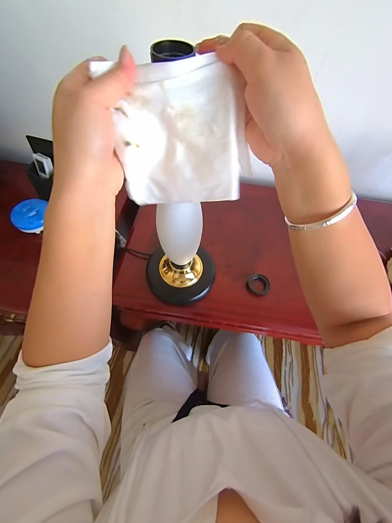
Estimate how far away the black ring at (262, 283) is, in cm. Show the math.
Opposite edges: (246, 284), (270, 284)
Physical span ≈ 6.3 cm
Span in the image = 270 - 246 = 24 px
Focal length ≈ 210 px
Depth = focal length · physical span / span in the image = 210 · 6.3 / 24 = 55.1 cm
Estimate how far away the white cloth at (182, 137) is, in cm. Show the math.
Opposite edges: (196, 54), (196, 202)
Physical span ≈ 14.0 cm
Span in the image = 202 - 54 = 148 px
Depth = focal length · physical span / span in the image = 210 · 14.0 / 148 = 19.9 cm
